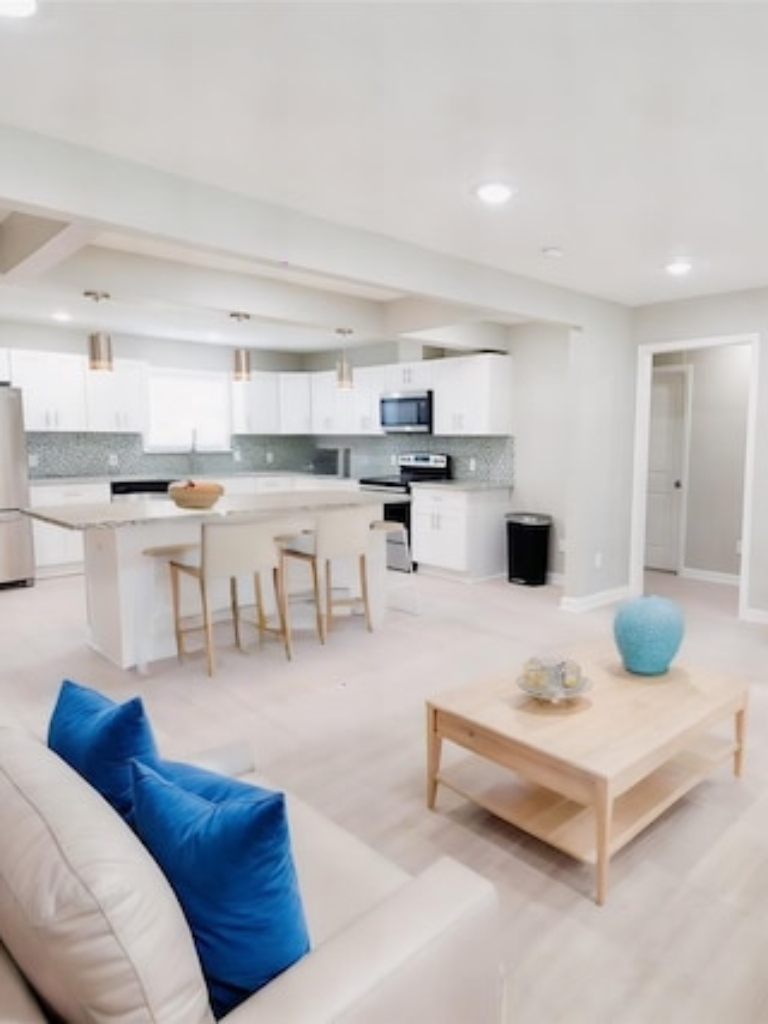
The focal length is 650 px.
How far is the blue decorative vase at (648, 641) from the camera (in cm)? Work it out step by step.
Edges: (648, 595), (648, 677)
Real size ≈ 32.0 cm
Apparent size = 677 − 595 = 82 px
Depth = focal length × real size ÷ apparent size = 650 × 32.0 ÷ 82 = 253.7 cm
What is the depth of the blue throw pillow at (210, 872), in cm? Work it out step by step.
Edges: (137, 760), (242, 1003)
Real size ≈ 40.6 cm
Apparent size = √((242 − 137)² + (1003 − 760)²) = 265 px
Depth = focal length × real size ÷ apparent size = 650 × 40.6 ÷ 265 = 99.6 cm
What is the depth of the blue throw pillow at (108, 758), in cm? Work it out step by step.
Edges: (53, 709), (159, 758)
Real size ≈ 22.9 cm
Apparent size = √((159 − 53)² + (758 − 709)²) = 117 px
Depth = focal length × real size ÷ apparent size = 650 × 22.9 ÷ 117 = 127.2 cm
